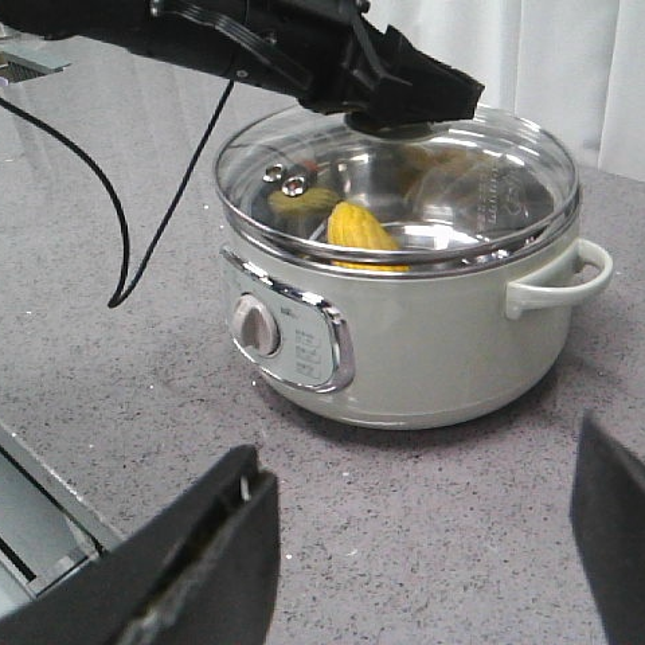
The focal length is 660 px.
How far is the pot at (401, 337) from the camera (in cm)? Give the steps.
Real span ≈ 23.4 cm
Edges: (224, 269), (612, 266)
Apparent span = √((612 - 224)² + (269 - 266)²) = 388 px
Depth = focal length × real span / apparent span = 660 × 23.4 / 388 = 39.8 cm
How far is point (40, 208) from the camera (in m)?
0.707
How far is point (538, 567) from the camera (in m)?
0.362
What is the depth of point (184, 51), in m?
0.342
